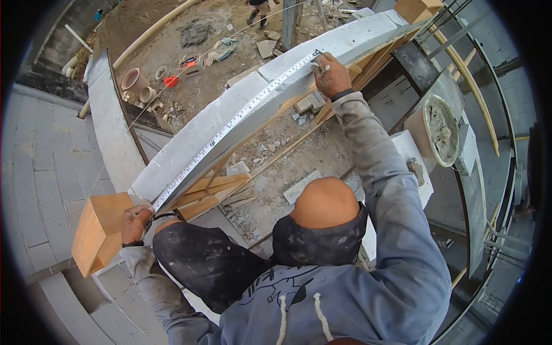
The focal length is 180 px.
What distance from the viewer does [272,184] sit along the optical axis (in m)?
2.629

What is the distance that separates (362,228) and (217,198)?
1.992 m

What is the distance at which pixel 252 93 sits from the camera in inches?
15.52

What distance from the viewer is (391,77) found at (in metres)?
1.314

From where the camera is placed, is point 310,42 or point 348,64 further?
point 348,64

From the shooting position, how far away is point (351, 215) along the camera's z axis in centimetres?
24.2

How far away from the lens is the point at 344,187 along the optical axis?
0.267 meters

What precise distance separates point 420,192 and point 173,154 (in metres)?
0.846

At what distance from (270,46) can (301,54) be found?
2.980m

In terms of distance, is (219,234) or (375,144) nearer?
(375,144)

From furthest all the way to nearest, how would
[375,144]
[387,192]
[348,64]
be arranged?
[348,64], [375,144], [387,192]

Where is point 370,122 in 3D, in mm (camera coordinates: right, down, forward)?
(192, -87, 296)

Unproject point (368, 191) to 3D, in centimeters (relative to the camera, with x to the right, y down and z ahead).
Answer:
(19.6, 4.7, 31.8)

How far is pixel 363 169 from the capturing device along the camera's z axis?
0.323 metres

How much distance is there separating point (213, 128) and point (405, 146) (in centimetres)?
64.8

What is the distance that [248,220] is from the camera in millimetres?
2635

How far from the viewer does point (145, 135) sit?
1776mm

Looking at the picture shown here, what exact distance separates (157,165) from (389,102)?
2167 millimetres

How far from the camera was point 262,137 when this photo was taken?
269.2 centimetres

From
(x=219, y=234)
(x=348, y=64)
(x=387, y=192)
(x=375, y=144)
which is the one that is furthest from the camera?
(x=348, y=64)

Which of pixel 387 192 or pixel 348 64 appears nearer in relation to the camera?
pixel 387 192

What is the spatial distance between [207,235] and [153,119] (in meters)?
2.662

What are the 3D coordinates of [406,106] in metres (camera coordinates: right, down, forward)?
(1.384, -0.634, 1.336)
